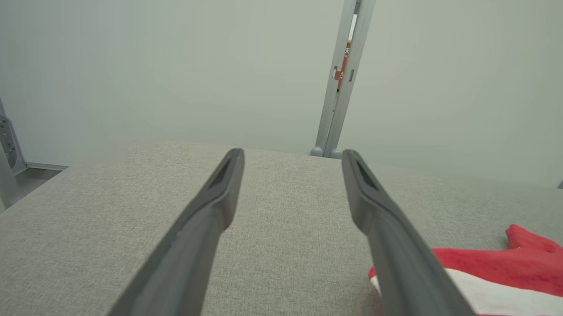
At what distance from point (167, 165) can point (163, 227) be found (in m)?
0.134

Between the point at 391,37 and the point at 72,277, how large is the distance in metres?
0.775

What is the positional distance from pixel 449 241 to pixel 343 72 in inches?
20.55

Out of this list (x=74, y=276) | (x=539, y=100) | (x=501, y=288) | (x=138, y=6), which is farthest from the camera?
(x=539, y=100)

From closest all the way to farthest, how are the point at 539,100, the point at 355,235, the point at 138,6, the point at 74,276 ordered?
1. the point at 74,276
2. the point at 355,235
3. the point at 138,6
4. the point at 539,100

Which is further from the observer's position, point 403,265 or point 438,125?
point 438,125

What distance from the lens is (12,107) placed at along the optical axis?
2.376 feet

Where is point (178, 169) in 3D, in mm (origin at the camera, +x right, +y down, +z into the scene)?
(-154, 17, 373)

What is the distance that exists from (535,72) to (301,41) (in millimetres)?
720

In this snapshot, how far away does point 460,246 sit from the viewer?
0.294 m

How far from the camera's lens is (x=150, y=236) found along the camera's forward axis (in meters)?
0.263

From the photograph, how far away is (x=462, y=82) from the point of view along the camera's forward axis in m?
0.702

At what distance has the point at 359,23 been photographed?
626 millimetres

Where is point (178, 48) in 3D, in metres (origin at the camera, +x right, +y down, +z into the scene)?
(-0.278, -0.298, 0.652)

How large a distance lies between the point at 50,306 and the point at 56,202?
149mm

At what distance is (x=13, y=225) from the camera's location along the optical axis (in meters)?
0.261

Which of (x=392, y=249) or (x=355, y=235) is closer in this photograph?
(x=392, y=249)

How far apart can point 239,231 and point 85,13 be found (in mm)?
729

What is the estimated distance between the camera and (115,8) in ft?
1.976

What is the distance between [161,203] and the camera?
0.307 m

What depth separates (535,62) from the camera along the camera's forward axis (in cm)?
67.3

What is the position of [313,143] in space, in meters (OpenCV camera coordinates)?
(0.103, -0.046, 0.797)

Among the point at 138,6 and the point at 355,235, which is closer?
the point at 355,235
